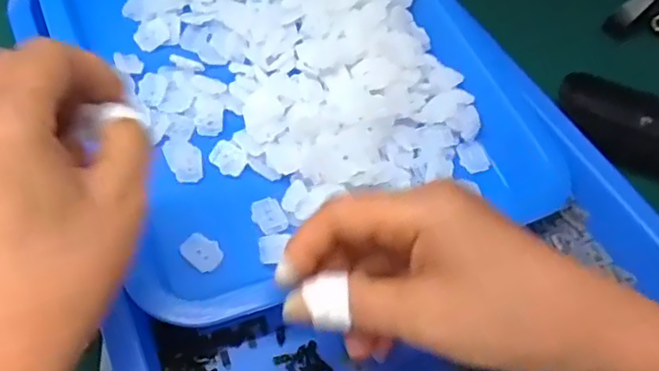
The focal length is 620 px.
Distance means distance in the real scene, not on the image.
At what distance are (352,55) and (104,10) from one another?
6.70 inches

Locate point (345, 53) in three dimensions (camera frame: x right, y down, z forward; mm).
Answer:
(9, -86, 411)

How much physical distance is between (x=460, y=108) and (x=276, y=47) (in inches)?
4.90

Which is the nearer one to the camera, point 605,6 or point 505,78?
point 505,78

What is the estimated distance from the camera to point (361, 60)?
41.0cm

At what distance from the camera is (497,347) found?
24.2 centimetres

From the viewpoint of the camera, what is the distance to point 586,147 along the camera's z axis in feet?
1.30

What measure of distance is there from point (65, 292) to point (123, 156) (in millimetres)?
58

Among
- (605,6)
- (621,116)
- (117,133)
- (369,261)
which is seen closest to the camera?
(117,133)

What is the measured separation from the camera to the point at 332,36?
0.42 meters

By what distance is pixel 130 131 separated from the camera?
0.24 metres

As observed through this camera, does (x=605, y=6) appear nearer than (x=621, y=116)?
No

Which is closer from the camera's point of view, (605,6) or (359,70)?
(359,70)

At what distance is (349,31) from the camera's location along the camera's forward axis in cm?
42.0

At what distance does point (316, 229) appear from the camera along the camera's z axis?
26.7 centimetres

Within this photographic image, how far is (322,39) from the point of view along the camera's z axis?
417 mm

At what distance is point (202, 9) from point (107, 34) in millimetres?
67

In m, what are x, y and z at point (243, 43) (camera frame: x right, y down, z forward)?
(-0.058, -0.093, 0.409)

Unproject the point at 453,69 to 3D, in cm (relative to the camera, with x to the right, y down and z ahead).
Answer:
(8.0, -7.6, 42.7)

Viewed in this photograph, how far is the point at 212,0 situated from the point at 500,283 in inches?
11.27

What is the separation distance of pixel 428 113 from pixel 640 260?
0.14 metres

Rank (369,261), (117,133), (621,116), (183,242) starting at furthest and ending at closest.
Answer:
(621,116) → (183,242) → (369,261) → (117,133)

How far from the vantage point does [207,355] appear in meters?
0.30
